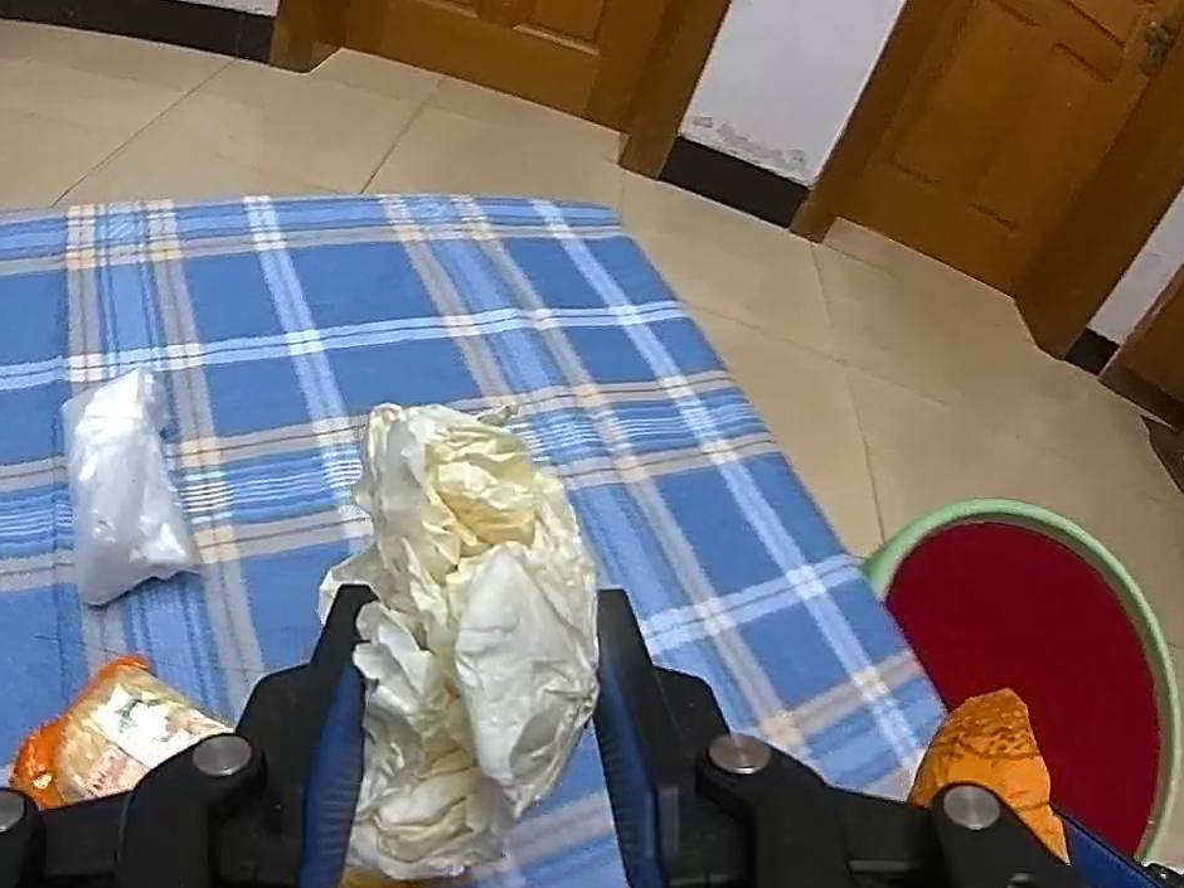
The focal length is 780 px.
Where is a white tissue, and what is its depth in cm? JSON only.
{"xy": [476, 654], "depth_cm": 8.8}
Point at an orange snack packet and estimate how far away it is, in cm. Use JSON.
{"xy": [988, 745], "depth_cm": 13.5}
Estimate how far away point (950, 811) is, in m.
0.062
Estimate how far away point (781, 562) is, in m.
0.278
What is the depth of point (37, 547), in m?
0.208
